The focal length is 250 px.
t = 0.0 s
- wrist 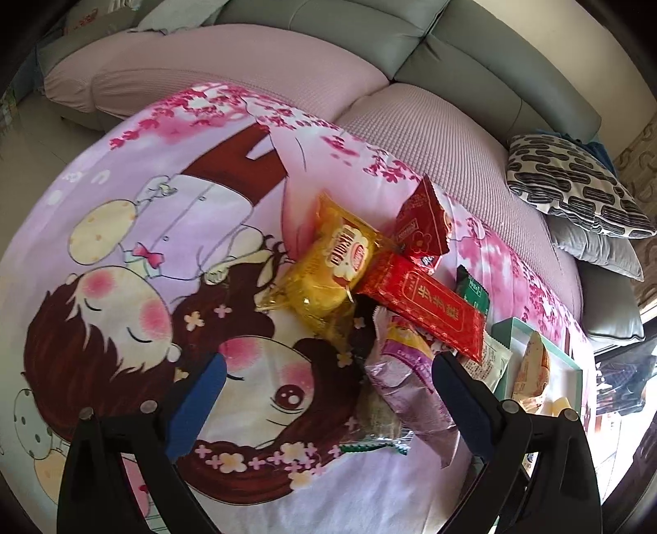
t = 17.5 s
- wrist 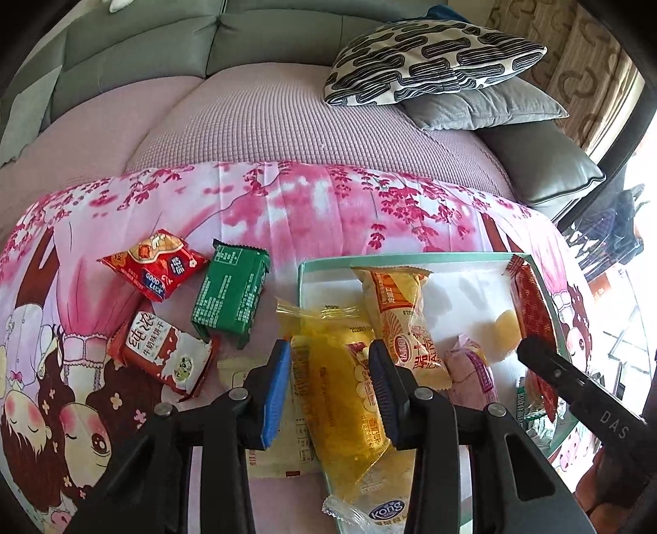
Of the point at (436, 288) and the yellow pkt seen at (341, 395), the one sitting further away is the point at (436, 288).
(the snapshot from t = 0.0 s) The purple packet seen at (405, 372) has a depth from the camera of 4.7 inches.
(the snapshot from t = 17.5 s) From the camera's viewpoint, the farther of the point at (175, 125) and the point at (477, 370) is the point at (175, 125).
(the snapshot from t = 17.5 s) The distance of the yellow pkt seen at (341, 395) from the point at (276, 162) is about 10.6 inches.
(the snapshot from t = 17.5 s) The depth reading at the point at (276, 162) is 11.1 inches.
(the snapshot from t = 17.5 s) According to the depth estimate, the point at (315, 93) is 14.5 inches from the camera.
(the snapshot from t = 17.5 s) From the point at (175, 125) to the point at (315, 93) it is 10.0 inches.
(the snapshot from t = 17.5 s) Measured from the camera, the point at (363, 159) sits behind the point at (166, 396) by 6.8 inches.
